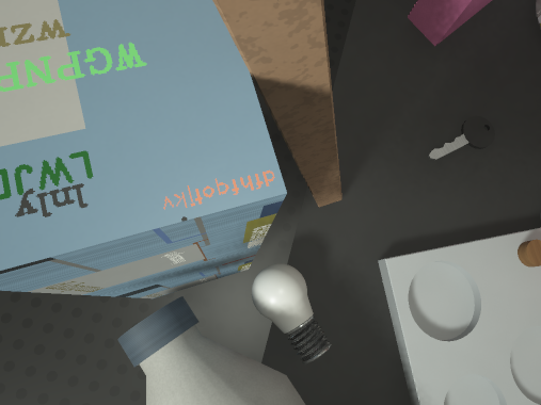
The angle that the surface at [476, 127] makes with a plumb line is 90 degrees.
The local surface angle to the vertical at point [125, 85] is 90 degrees.
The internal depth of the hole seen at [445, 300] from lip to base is 0.7 centimetres.
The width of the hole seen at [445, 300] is 4.1 centimetres.
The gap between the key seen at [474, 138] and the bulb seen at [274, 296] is 10.7 centimetres.
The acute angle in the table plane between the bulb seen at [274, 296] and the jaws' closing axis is 57 degrees.
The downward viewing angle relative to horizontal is 76 degrees.
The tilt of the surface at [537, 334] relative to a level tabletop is 0 degrees.
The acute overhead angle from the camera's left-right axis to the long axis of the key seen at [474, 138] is 36 degrees.
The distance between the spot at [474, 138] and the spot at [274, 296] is 15.8 centimetres.
